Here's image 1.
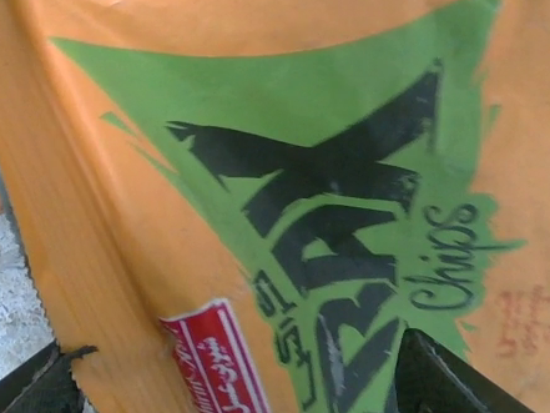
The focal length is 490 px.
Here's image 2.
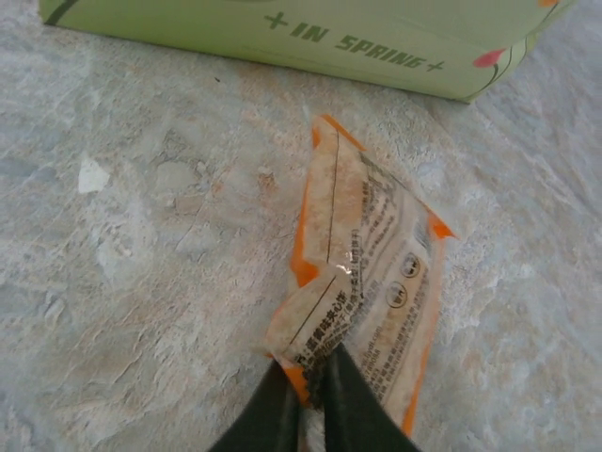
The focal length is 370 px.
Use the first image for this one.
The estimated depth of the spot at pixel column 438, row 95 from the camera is 9 centimetres.
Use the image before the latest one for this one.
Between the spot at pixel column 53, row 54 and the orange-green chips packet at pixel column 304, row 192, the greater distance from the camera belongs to the orange-green chips packet at pixel column 304, row 192.
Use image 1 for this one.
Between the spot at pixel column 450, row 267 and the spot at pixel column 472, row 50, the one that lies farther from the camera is the spot at pixel column 450, row 267.
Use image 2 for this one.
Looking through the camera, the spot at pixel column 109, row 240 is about 10 centimetres away.
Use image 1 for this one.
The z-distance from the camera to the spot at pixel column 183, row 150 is 8 centimetres.
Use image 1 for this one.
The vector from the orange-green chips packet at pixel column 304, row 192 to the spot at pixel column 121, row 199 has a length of 3 centimetres.
